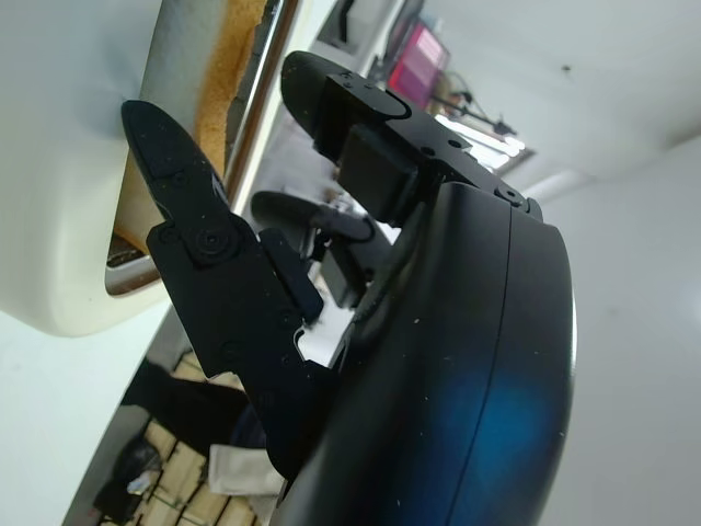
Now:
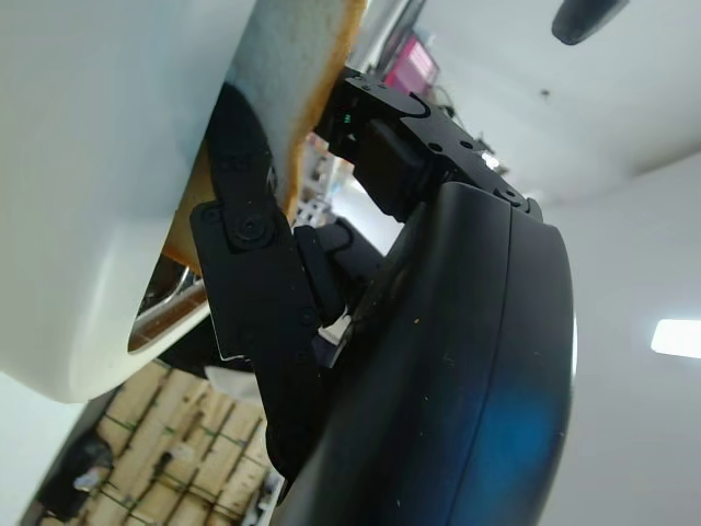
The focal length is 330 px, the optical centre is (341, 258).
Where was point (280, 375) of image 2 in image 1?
on the gripper
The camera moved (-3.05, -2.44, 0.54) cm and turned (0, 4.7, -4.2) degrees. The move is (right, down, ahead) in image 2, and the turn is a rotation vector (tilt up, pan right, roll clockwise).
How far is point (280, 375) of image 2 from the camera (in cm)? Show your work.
In image 1: it moves with the camera, so can't triangulate
Depth ≈ 6.8 cm
